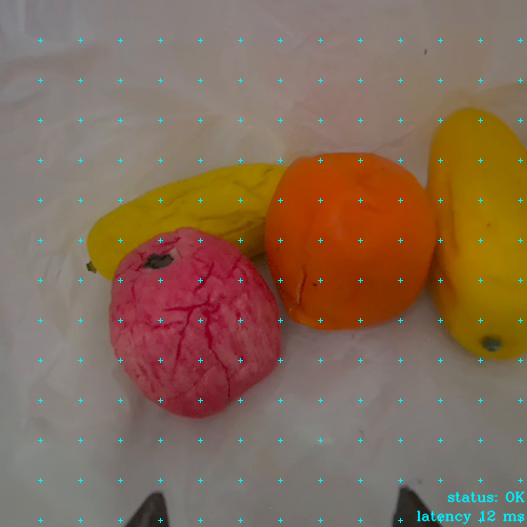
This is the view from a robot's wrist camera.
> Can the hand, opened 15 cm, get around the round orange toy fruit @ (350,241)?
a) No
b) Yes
b
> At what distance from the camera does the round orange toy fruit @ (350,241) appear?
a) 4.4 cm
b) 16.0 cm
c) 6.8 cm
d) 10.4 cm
b
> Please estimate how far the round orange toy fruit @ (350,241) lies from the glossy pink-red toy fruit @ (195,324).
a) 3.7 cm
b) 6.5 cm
b
